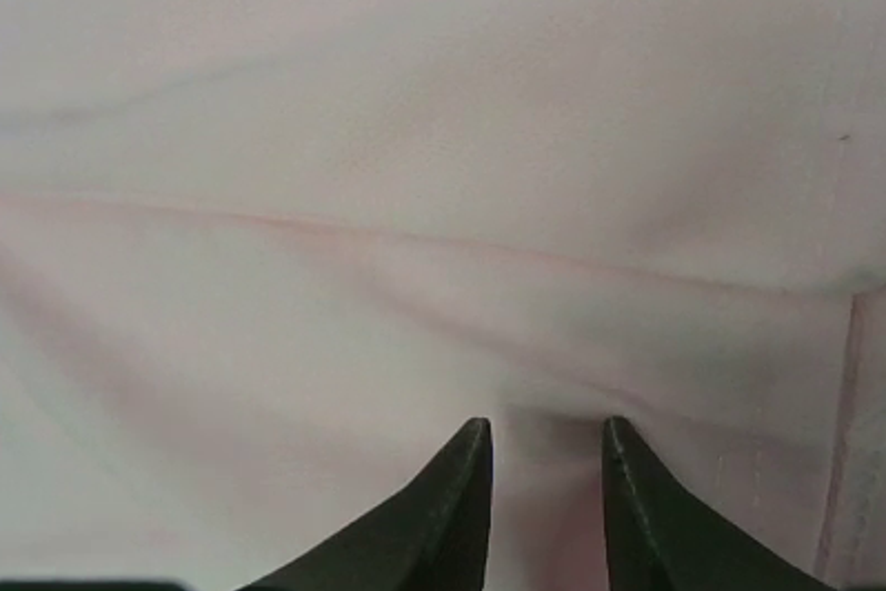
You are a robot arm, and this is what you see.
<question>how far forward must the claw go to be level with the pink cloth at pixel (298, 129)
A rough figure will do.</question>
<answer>The pink cloth at pixel (298, 129) is 6 cm ahead.</answer>
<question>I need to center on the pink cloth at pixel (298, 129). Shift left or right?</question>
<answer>The pink cloth at pixel (298, 129)? left.</answer>
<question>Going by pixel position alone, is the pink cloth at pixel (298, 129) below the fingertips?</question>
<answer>No.</answer>
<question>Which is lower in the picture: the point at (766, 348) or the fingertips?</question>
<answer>The fingertips are lower in the picture.</answer>
